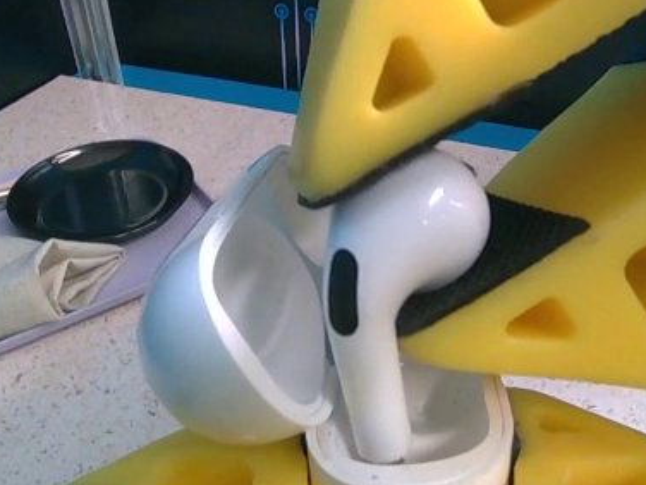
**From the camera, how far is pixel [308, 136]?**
0.061 m

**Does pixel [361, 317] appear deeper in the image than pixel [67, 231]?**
nope

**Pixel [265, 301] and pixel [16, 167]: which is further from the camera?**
pixel [16, 167]

